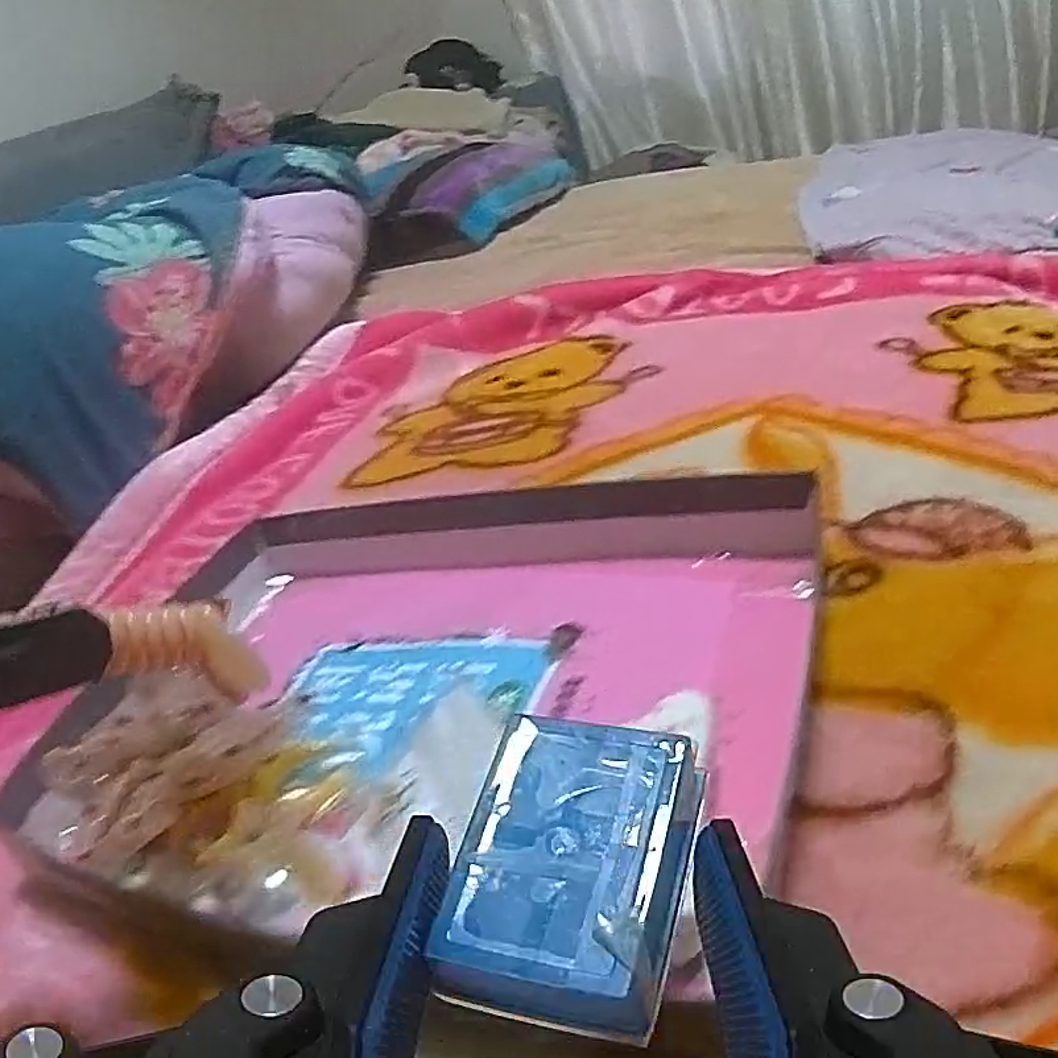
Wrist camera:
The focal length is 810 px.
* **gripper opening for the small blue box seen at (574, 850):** 32 millimetres
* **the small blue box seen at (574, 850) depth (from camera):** 106 millimetres
